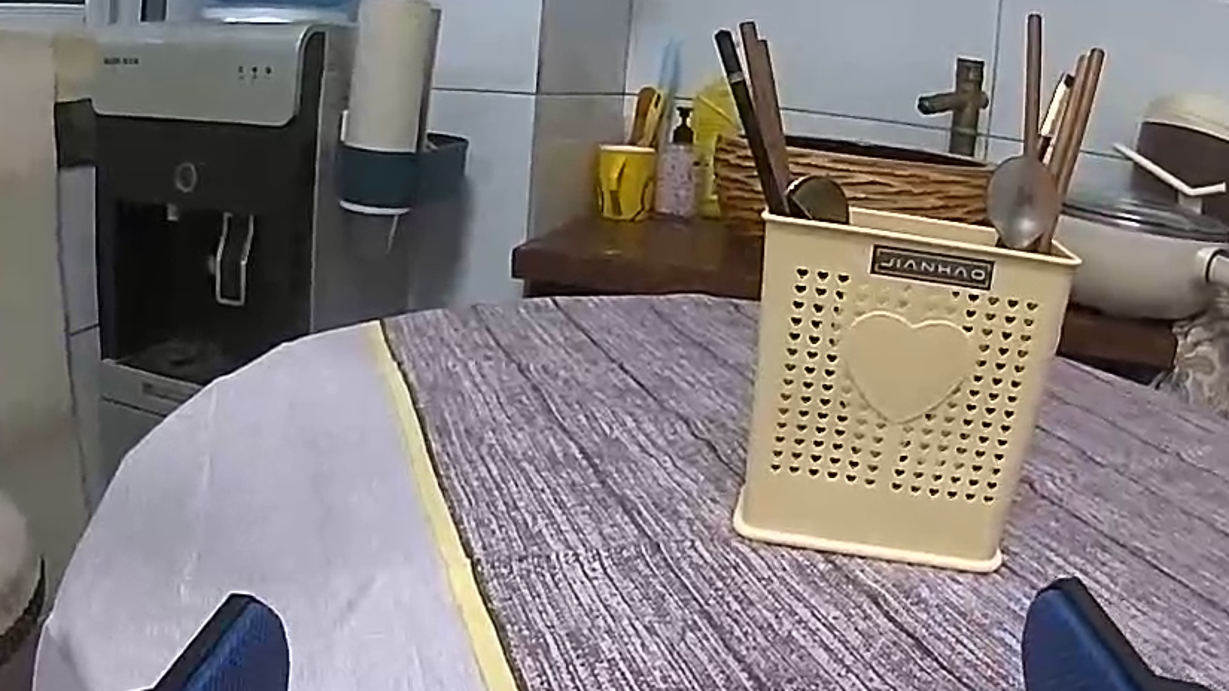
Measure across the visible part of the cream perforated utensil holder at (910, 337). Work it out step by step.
True span ~ 12.8 cm
Opposite edges: (756, 366), (1037, 406)
Apparent span = sqrt((1037 - 756)**2 + (406 - 366)**2) = 284 px
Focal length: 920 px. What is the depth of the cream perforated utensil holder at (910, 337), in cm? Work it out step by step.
Depth = focal length * true span / apparent span = 920 * 12.8 / 284 = 41.5 cm
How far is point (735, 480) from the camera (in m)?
0.486
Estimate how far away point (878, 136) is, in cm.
138.0
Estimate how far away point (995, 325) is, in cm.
37.3
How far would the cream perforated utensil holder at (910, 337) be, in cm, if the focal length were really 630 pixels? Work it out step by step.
Depth = focal length * true span / apparent span = 630 * 12.8 / 284 = 28.4 cm
